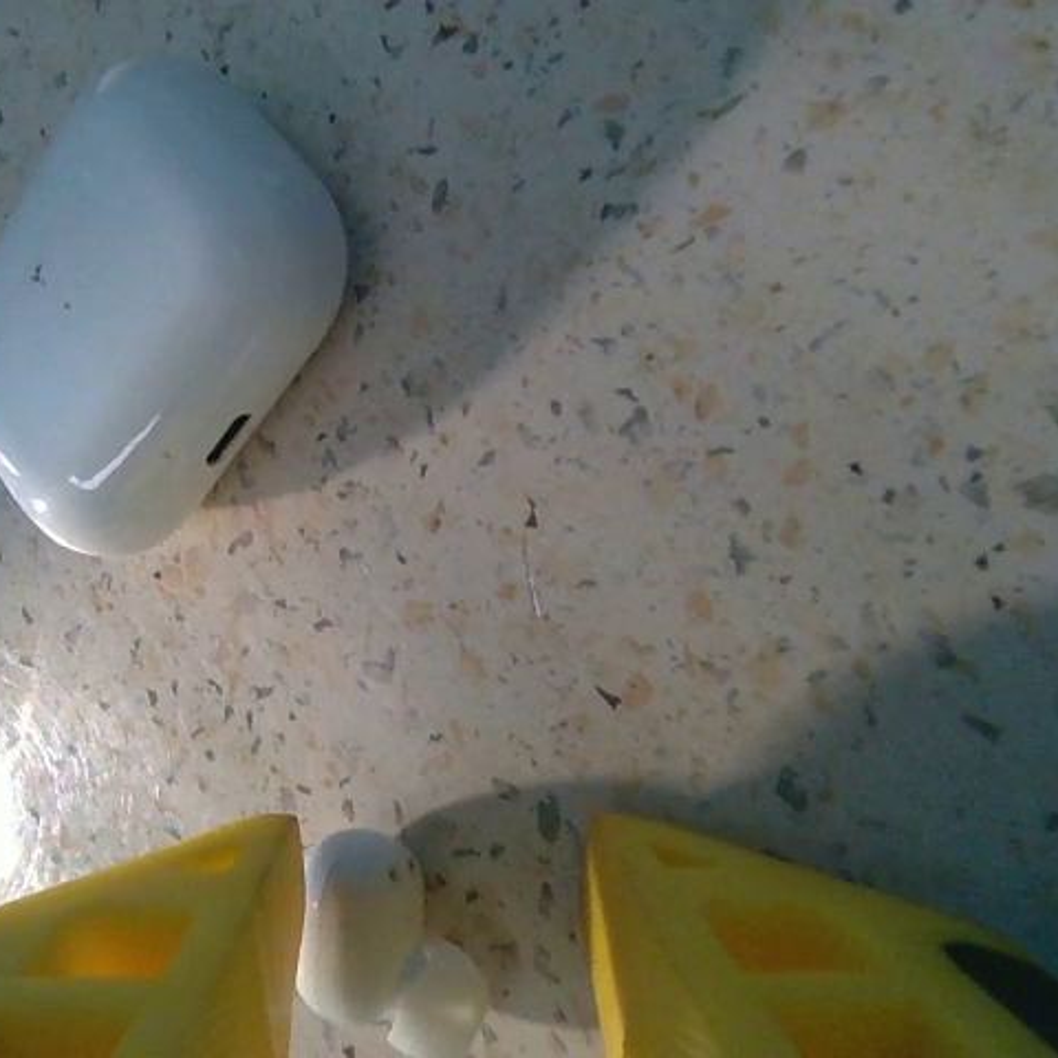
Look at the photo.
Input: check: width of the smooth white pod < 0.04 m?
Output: No
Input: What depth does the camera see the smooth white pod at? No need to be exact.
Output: 0.10 m
